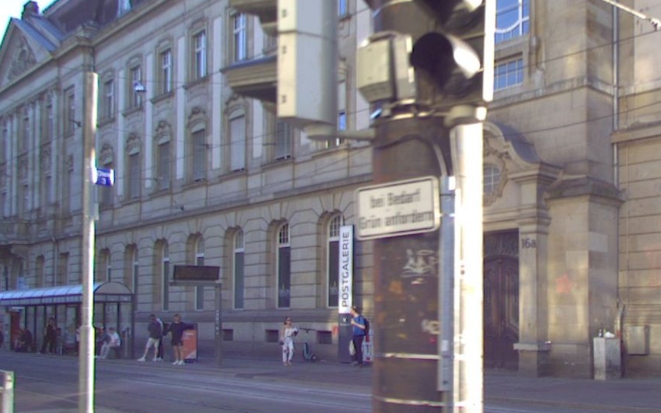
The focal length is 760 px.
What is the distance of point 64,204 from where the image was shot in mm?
48083

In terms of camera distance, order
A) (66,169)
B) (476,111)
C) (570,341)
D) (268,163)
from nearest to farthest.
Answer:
(476,111) → (570,341) → (268,163) → (66,169)

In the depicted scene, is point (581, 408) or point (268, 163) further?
point (268, 163)

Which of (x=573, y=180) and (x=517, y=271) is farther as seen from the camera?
(x=517, y=271)

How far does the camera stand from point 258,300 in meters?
31.4

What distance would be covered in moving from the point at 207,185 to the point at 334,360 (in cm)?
1218

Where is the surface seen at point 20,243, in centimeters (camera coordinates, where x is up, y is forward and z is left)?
(-237, 5053, 1916)

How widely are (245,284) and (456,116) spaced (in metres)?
29.6

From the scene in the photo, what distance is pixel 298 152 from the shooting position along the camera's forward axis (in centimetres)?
3043

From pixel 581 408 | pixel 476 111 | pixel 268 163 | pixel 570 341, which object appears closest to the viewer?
pixel 476 111

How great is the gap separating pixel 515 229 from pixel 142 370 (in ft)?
46.5

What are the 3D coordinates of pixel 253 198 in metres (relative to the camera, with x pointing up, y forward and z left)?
(0.28, 32.46, 3.10)

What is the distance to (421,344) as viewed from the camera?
75.3ft

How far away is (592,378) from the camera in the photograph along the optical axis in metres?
18.1

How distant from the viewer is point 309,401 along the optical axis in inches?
617

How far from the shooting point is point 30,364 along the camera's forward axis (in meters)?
33.3

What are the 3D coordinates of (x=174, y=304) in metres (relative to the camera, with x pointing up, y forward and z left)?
(-4.57, 37.08, 7.30)

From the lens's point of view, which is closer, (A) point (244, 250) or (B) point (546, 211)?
(B) point (546, 211)

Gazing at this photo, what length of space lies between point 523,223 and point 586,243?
1.77 m

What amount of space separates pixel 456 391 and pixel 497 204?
19.7 ft

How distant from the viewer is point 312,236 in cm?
2903

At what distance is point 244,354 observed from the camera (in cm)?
3148

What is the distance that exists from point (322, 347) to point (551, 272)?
430 inches
